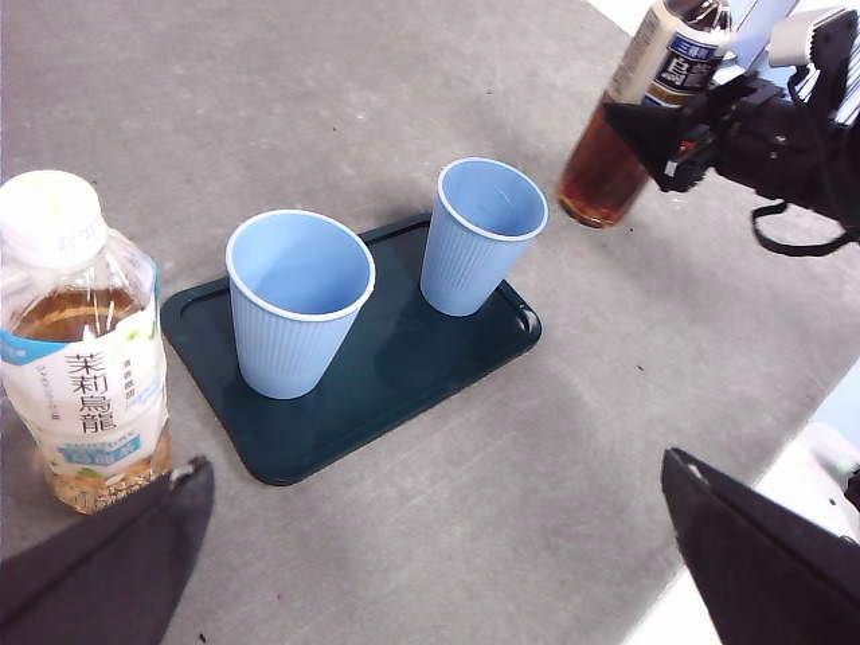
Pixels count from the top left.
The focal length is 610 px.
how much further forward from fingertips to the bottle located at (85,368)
0.105 meters

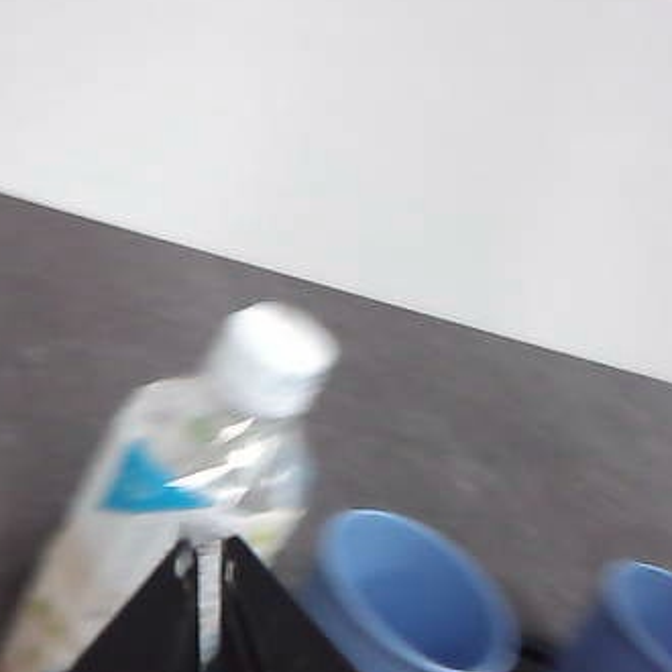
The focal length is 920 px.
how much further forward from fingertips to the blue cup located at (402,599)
0.239 meters

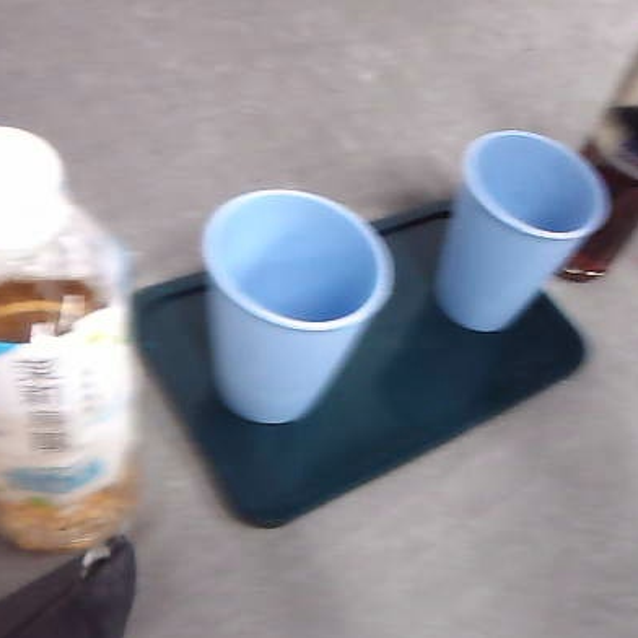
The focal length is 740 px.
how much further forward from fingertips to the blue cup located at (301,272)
0.280 meters

